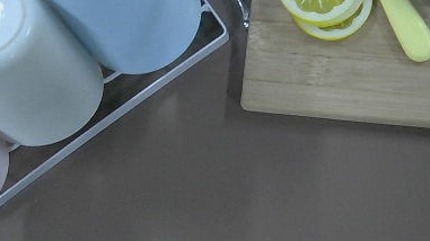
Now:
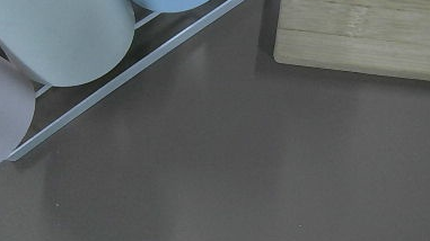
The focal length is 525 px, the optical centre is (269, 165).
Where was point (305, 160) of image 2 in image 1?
[273, 203]
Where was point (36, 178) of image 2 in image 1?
[16, 226]
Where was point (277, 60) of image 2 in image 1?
[244, 108]
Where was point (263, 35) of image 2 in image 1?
[231, 84]
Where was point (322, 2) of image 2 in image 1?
[285, 53]
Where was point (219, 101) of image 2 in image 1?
[190, 149]
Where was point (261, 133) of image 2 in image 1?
[230, 178]
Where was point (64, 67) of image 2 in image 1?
[35, 130]
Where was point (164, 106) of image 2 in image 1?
[137, 154]
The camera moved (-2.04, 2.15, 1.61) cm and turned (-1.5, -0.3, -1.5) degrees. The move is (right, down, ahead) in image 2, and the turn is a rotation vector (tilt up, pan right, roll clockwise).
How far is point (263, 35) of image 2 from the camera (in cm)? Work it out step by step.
Same point in image 1: (231, 84)
Lens distortion: small
With the camera's turn undone = (231, 84) rotated by (1.5, 0.3, 1.5) degrees = (236, 69)
Disparity in y = 69 − 35 = 34 px
Pixels from centre = 69 − 165 = -96 px
Depth = (focal length × move down − pixels from centre × move ahead) / disparity = (525 × 2.15 − (-96) × 1.61) / 34 = (1128.75 − (-154.56)) / 34 = 1283.31 / 34 = 37.7 cm
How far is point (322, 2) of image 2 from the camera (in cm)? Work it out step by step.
Same point in image 1: (285, 53)
Lens distortion: small
With the camera's turn undone = (285, 53) rotated by (1.5, 0.3, 1.5) degrees = (291, 39)
Disparity in y = 39 − 2 = 37 px
Pixels from centre = 39 − 165 = -126 px
Depth = (focal length × move down − pixels from centre × move ahead) / disparity = (525 × 2.15 − (-126) × 1.61) / 37 = (1128.75 − (-202.86)) / 37 = 1331.61 / 37 = 36.0 cm
